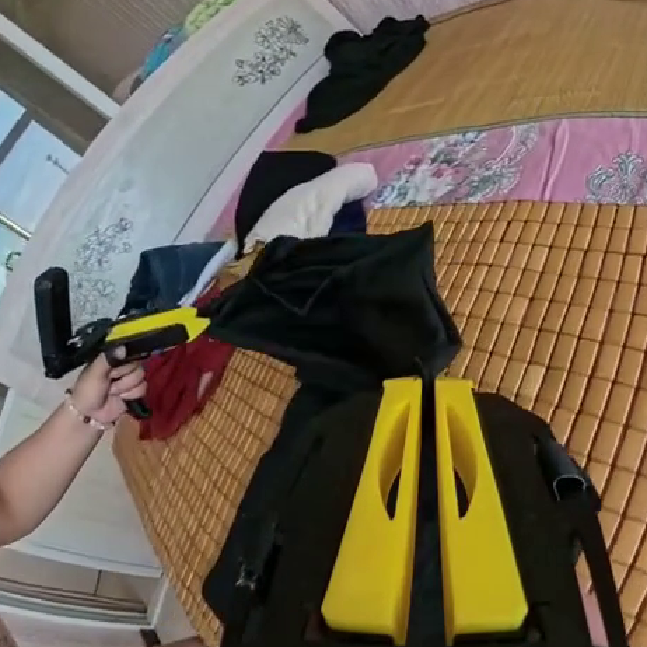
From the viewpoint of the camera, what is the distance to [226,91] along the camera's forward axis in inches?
45.17

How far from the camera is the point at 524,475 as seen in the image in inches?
2.73

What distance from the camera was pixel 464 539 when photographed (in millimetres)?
60

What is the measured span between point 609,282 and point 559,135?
261mm

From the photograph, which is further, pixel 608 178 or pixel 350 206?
pixel 350 206

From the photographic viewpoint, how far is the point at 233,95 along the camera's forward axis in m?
1.159

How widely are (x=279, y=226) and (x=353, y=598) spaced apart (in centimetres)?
59.9

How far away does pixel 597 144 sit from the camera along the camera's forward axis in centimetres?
38.3

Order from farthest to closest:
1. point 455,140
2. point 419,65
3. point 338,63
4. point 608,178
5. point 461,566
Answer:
point 338,63
point 419,65
point 455,140
point 608,178
point 461,566

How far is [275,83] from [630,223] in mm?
1236

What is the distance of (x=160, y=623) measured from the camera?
1268mm

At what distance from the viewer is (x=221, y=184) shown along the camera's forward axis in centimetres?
118.7

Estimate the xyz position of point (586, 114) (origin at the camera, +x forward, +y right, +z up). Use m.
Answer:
(0.422, 0.337, 0.307)

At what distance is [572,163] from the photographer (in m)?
0.397

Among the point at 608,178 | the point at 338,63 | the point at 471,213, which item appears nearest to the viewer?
the point at 608,178

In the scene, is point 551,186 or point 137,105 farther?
point 137,105

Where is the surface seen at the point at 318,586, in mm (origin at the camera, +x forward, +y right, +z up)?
(58, -3, -44)

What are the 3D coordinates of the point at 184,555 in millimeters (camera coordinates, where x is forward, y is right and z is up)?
(558, -245, -358)

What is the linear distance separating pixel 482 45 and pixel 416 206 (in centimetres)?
54.4

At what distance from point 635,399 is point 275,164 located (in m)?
0.684

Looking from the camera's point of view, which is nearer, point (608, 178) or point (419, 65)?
point (608, 178)

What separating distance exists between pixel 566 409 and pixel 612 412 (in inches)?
1.54

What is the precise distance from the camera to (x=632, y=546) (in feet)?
0.604
